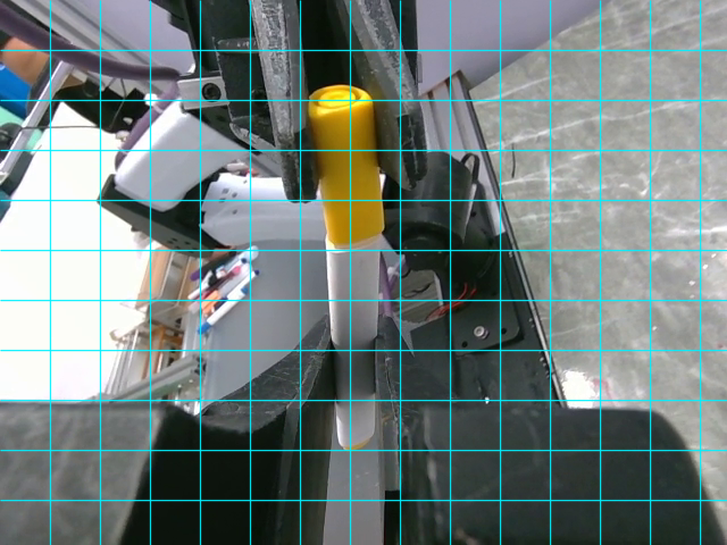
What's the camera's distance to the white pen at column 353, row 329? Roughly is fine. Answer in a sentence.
The depth is 5 inches.
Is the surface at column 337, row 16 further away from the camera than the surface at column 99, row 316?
nope
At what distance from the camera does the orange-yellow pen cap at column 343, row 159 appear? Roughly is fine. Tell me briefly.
Close to 3 inches.
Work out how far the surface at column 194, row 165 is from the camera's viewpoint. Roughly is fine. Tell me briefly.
Looks like 13 inches.
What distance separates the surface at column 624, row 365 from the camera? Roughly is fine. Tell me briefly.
14 inches from the camera.
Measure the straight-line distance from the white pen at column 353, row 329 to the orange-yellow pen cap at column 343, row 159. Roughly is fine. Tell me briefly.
Somewhere around 2 inches.
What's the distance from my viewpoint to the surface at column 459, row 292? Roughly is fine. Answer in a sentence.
The depth is 18 inches.
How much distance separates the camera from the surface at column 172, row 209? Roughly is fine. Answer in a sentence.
I'd say 17 inches.
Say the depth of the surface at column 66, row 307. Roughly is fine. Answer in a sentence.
That's 78 inches.
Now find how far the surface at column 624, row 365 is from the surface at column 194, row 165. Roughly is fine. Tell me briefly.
Just about 14 inches.
